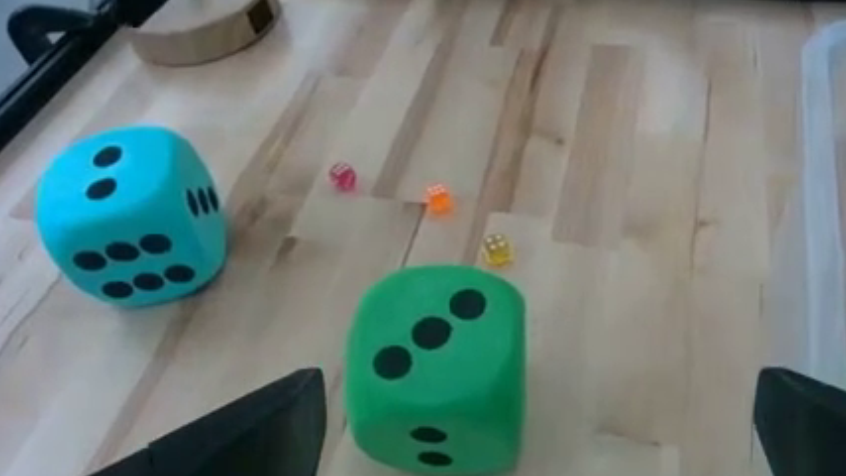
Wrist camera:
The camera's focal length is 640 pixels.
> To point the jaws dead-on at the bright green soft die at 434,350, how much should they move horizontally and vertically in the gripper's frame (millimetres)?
You'd move 33 millimetres to the left and 68 millimetres down.
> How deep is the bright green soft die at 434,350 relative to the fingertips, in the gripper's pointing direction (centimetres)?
It's 15.4 centimetres.
